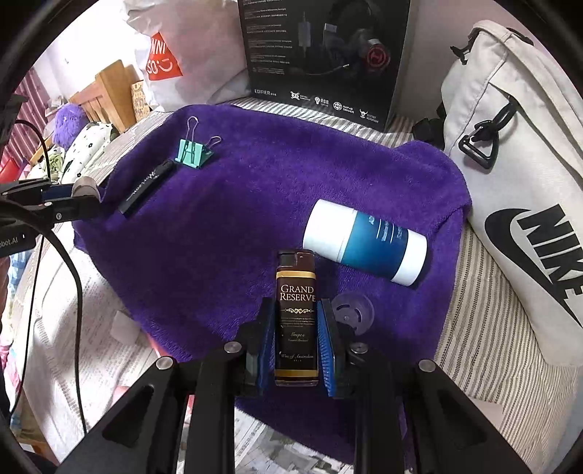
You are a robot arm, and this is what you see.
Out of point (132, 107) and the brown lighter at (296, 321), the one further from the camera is point (132, 107).
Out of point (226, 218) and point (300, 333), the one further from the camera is point (226, 218).
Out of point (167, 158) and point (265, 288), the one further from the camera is point (167, 158).
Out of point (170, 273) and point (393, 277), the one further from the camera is point (170, 273).
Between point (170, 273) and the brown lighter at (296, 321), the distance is 10.8 centimetres.
